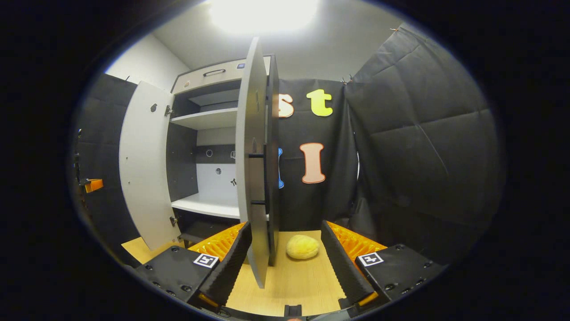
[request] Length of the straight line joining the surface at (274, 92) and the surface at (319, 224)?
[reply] Just about 93.1 cm.
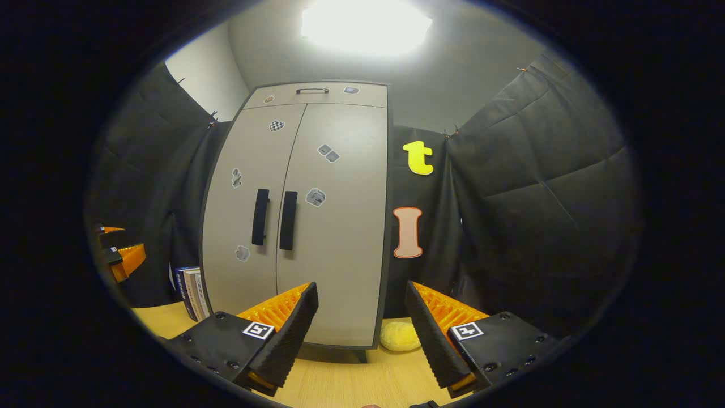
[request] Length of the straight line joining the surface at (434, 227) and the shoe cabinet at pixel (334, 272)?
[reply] Just about 83.6 cm.
